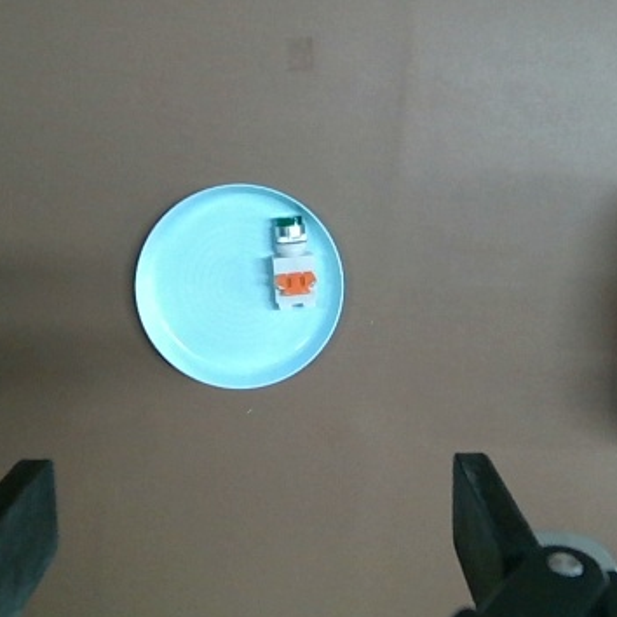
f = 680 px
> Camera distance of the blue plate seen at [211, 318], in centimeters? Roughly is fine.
Approx. 61 cm
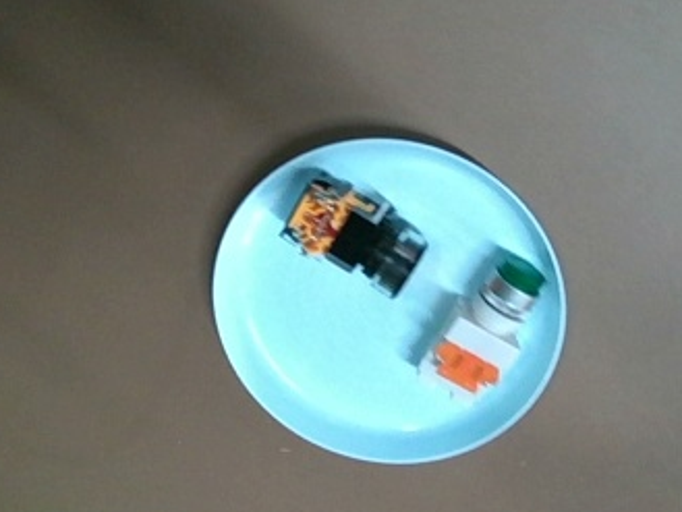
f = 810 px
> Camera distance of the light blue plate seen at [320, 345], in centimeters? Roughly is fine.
Approx. 45 cm
